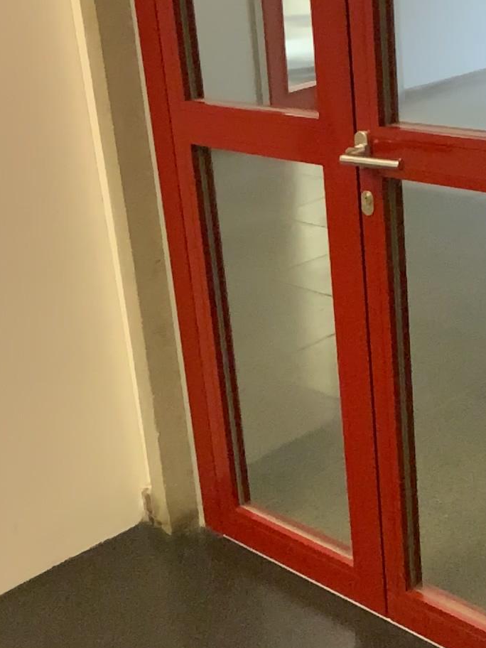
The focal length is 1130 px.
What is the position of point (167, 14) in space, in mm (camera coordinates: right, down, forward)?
(-160, -660, 2439)

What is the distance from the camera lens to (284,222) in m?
3.15

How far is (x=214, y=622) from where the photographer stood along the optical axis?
253 cm

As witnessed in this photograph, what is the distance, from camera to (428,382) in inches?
141

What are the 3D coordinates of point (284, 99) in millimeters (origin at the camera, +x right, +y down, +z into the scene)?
(101, -540, 2732)

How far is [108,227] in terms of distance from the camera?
2686 millimetres

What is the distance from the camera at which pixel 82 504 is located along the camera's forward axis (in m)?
2.85

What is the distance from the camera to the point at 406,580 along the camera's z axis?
255cm

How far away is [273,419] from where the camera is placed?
3.31 metres

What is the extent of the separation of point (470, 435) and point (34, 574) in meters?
1.26

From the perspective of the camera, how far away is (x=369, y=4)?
1964 mm

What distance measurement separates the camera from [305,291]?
10.6ft

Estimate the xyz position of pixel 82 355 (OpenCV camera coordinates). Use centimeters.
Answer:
(-38, 8, 275)
